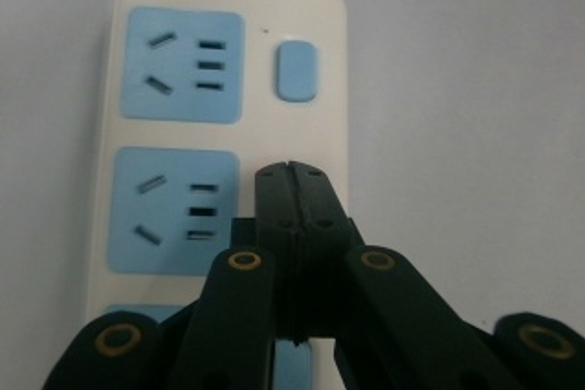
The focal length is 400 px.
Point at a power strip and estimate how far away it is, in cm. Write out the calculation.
Position in the image: (226, 101)
Edges: (100, 140), (346, 155)
Apparent size = √((346 - 100)² + (155 - 140)²) = 246 px
Actual size ≈ 7.1 cm
Distance = focal length · actual size / apparent size = 400 · 7.1 / 246 = 11.5 cm
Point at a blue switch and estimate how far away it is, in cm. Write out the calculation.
Position in the image: (296, 65)
Edges: (297, 41), (297, 101)
Apparent size = 101 - 41 = 60 px
Actual size ≈ 1.9 cm
Distance = focal length · actual size / apparent size = 400 · 1.9 / 60 = 12.7 cm
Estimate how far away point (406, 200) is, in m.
0.145
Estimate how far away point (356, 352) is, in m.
0.066
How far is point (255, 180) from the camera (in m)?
0.108
